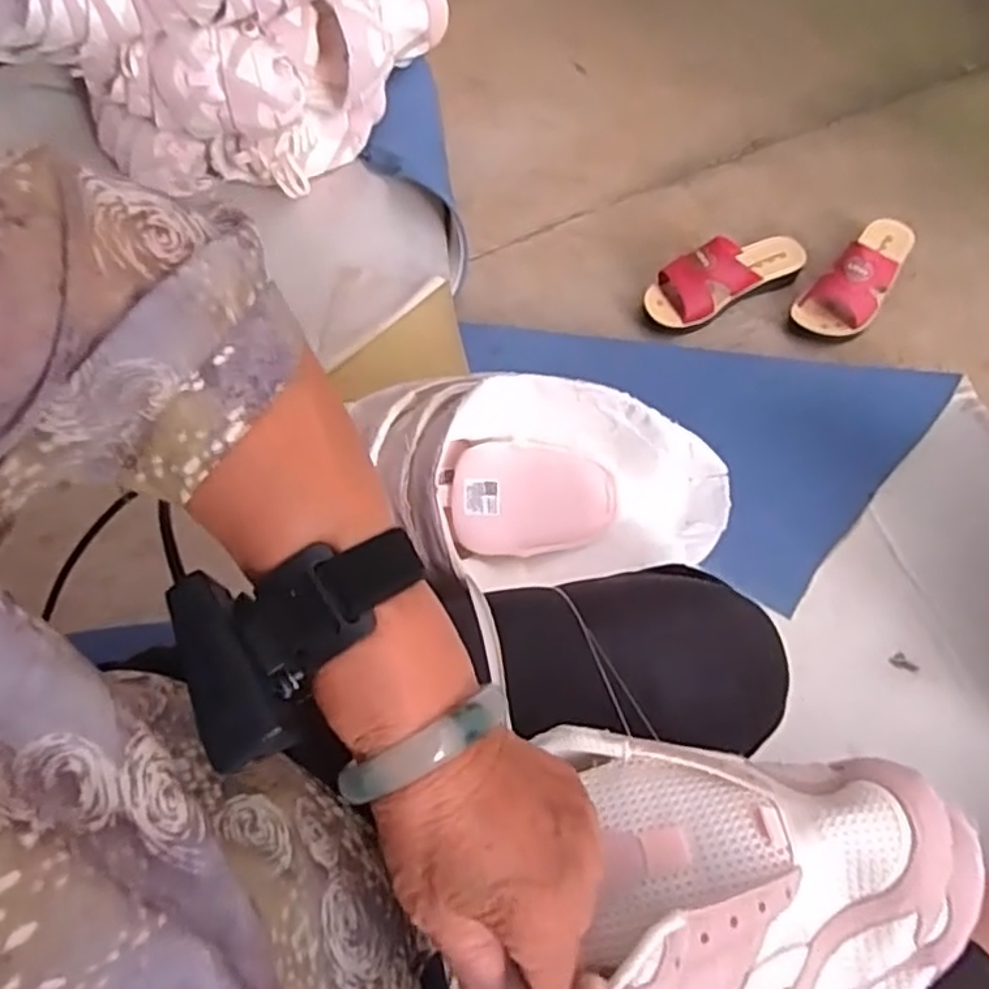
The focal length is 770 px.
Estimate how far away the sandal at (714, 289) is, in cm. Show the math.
Endpoints: (645, 315), (794, 239)
Real size: about 21.7 cm
Size in the image = sqrt((794 - 645)^2 + (315 - 239)^2) = 167 px
Distance = focal length * real size / size in the image = 770 * 21.7 / 167 = 100.1 cm
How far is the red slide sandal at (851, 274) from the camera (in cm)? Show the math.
Endpoints: (910, 227), (808, 333)
Real size: about 18.9 cm
Size in the image = sqrt((910 - 808)^2 + (333 - 227)^2) = 147 px
Distance = focal length * real size / size in the image = 770 * 18.9 / 147 = 99.0 cm
